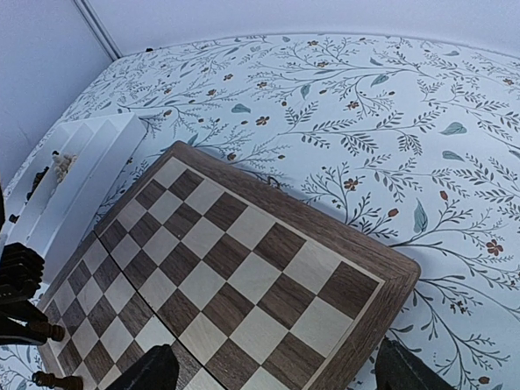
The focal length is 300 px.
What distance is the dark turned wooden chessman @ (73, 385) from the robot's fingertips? The dark turned wooden chessman @ (73, 385) lies roughly 21.8 centimetres from the fingertips.
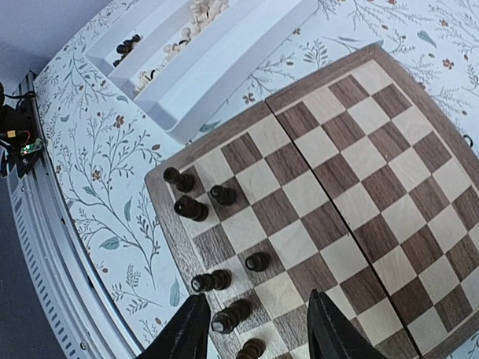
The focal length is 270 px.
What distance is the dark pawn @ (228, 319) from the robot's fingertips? The dark pawn @ (228, 319) lies roughly 7.6 centimetres from the fingertips.
